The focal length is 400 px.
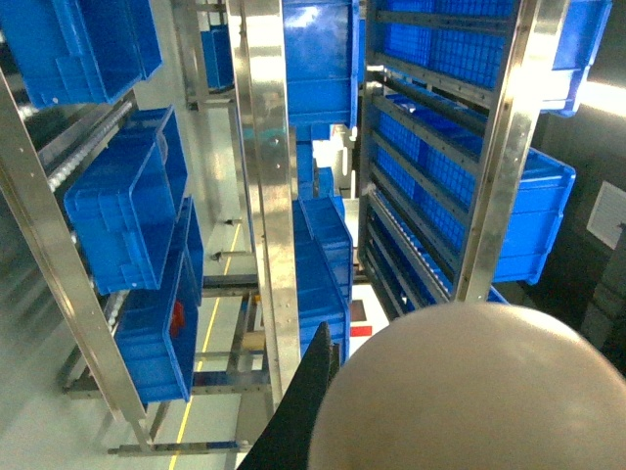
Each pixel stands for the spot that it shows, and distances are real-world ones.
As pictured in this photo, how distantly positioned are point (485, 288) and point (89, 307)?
3.498 ft

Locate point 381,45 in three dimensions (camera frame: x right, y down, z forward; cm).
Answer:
(23.7, -81.7, 160.9)

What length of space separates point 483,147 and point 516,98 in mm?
120

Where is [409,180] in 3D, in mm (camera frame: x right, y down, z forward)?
(334, -249, 1544)

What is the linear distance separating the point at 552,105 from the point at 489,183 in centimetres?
23.9

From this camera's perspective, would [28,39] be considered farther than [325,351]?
Yes

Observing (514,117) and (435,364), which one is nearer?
(435,364)

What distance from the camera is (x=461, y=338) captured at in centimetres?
7.4

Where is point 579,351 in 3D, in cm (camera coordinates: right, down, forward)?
(4.5, 1.9, 6.9)

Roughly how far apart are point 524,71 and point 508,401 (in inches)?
35.65

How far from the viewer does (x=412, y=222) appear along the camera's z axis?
1.532 metres

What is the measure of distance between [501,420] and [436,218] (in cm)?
134.1

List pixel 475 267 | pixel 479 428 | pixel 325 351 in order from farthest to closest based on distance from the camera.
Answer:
pixel 475 267
pixel 325 351
pixel 479 428

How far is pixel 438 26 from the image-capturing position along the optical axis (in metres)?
1.102

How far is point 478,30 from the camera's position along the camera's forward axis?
0.929m

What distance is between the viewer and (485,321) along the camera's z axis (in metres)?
0.075

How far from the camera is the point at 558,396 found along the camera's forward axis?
0.063 m

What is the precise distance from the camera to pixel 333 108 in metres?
0.852

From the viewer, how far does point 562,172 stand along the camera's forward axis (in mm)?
944

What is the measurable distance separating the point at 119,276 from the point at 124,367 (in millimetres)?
313

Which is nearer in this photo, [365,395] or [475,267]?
[365,395]

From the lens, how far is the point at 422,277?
142.0 centimetres

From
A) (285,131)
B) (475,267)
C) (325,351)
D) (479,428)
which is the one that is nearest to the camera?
(479,428)
